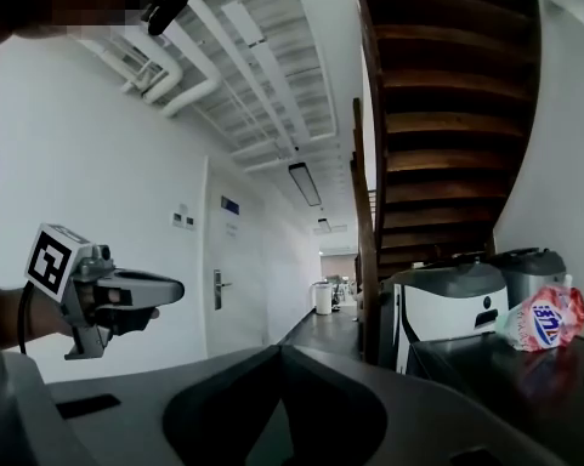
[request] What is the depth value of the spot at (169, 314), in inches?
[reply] Around 36.5 inches.
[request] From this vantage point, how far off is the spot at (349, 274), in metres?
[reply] 5.192 metres from the camera.
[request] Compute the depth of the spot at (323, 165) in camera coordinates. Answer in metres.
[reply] About 2.593 metres.
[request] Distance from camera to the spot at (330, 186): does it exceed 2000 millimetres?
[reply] yes
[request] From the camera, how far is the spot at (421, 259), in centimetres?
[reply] Close to 176.8 centimetres.
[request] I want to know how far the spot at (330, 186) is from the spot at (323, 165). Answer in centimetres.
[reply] It's about 64.8 centimetres.
